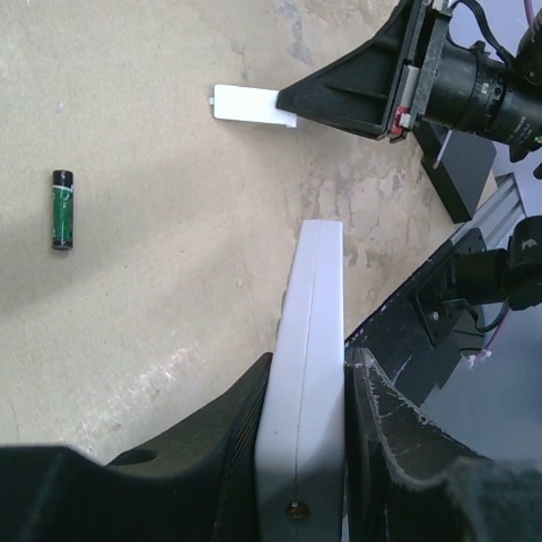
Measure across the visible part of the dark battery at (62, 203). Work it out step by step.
Real size ≈ 4.3 cm
Edge pixels: (62, 171), (62, 250)
Size in pixels = 250 - 171 = 79 px
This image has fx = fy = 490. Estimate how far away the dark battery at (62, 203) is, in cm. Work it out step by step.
Distance from the camera = focal length × real size / size in pixels = 490 × 4.3 / 79 = 26.7 cm
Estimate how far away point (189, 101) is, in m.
0.340
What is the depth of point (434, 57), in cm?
33.3
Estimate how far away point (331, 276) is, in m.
0.174
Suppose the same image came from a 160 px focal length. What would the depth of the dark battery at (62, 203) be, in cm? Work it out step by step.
Distance from the camera = focal length × real size / size in pixels = 160 × 4.3 / 79 = 8.7 cm
